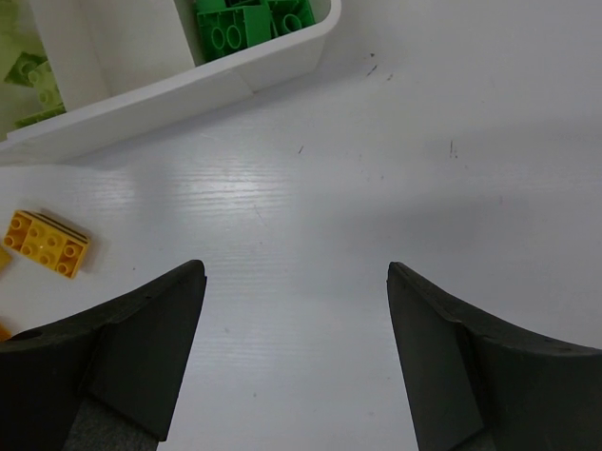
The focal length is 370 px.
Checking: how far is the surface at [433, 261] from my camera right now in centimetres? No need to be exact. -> Roughly 29cm from the viewpoint.
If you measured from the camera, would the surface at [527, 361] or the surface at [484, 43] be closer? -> Should be the surface at [527, 361].
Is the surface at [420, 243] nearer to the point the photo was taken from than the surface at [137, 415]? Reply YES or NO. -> NO
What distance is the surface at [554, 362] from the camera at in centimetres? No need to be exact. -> Around 5cm.
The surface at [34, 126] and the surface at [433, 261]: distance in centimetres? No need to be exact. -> About 28cm apart.
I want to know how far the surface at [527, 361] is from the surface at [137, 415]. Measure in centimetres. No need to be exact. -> roughly 9cm
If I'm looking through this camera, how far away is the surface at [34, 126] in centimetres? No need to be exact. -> Its depth is about 21cm.
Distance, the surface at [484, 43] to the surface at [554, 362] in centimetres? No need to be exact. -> About 29cm, straight-line.
